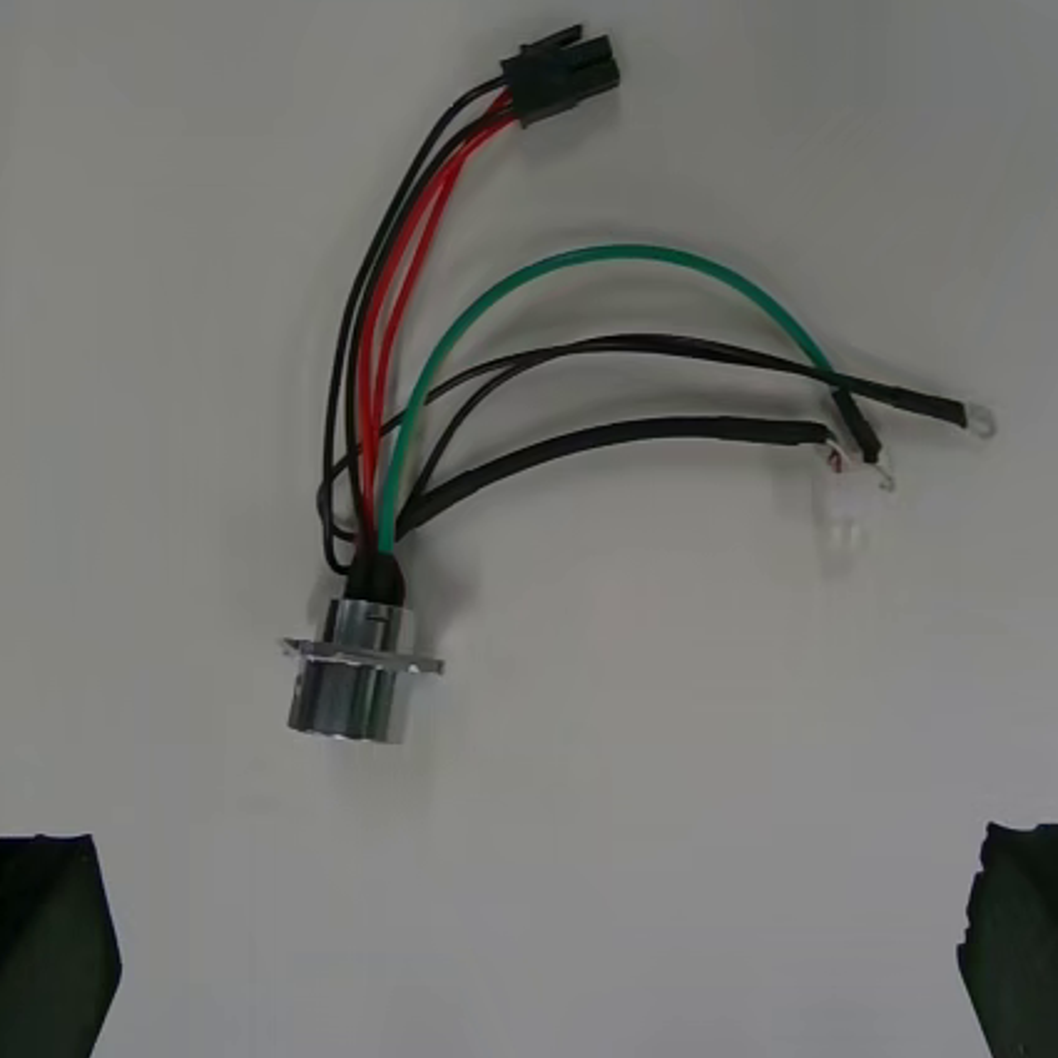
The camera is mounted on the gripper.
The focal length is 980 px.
Q1. Give an estimate of the overall length of the black plug.
A1. About 25 mm.

Q2. How wide does the hand have to open to take the black plug?
A2. About 17 mm.

Q3. What's the camera depth reading for the black plug?
A3. About 214 mm.

